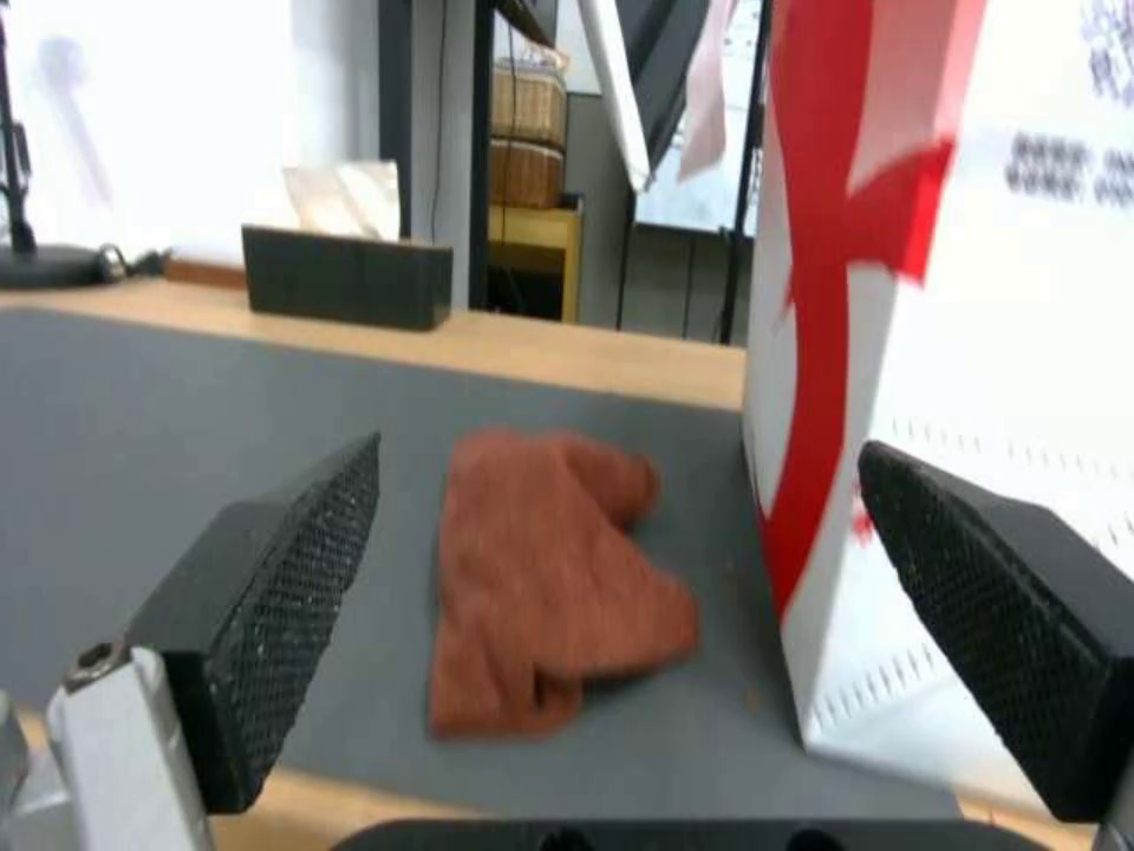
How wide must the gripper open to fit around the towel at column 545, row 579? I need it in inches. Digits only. 4.3
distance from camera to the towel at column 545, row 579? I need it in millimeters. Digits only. 217
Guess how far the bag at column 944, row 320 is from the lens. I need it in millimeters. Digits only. 175
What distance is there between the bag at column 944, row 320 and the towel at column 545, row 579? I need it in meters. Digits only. 0.147
